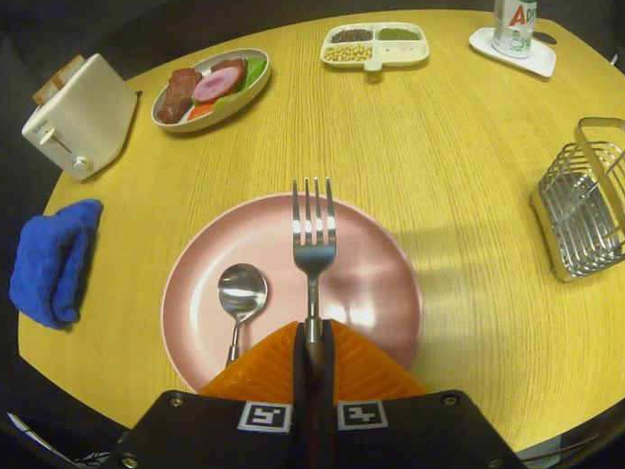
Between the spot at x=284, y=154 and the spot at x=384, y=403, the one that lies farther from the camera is the spot at x=284, y=154.
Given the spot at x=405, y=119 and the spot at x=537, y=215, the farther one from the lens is the spot at x=405, y=119.
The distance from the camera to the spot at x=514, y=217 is 0.21 m.
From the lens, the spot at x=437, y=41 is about 0.33 m away.
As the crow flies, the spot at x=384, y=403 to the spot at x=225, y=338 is 0.18 m.
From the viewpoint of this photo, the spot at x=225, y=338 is 0.22 m away.
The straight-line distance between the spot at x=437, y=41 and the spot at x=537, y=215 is 0.36 m.
